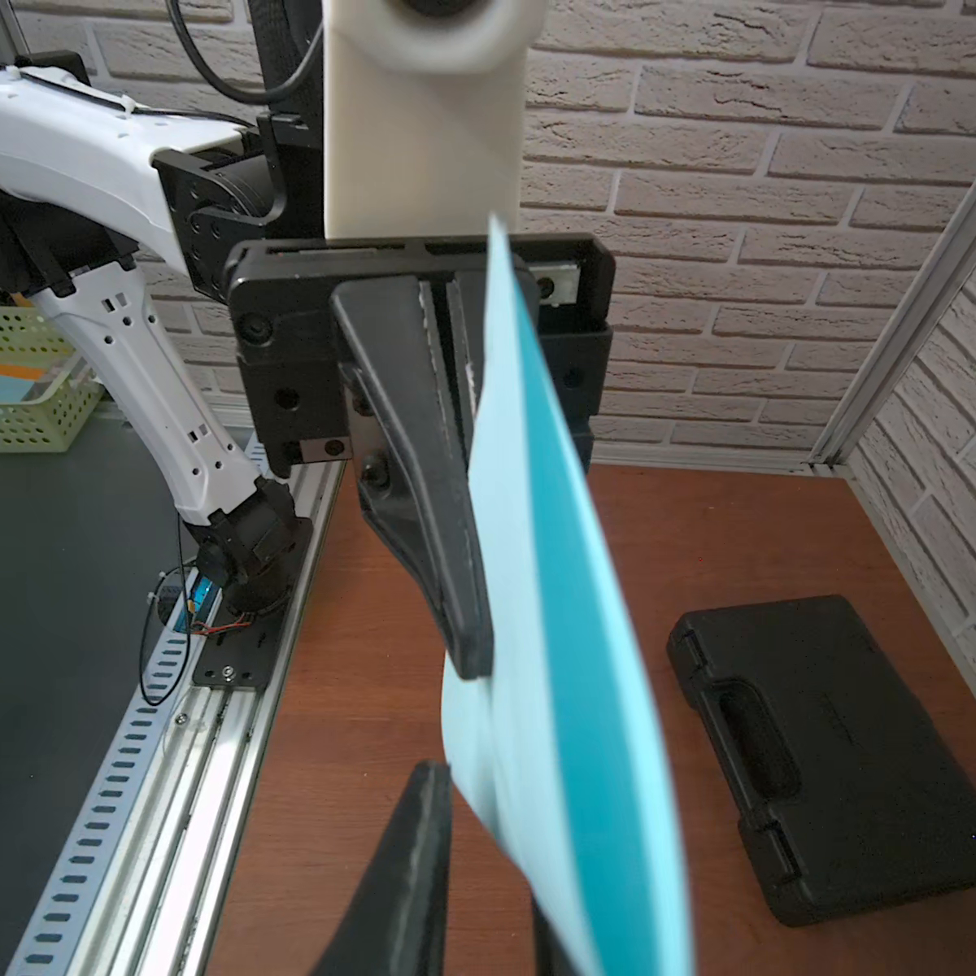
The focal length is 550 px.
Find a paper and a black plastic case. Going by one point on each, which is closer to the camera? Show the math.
Paper: pixel (572, 831), depth ≈ 6.3 cm
Black plastic case: pixel (864, 821), depth ≈ 41.8 cm
Comparison: 6.3 < 41.8
Answer: paper
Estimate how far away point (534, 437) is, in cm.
7.9
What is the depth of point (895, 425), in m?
0.739
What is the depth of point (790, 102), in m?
0.561
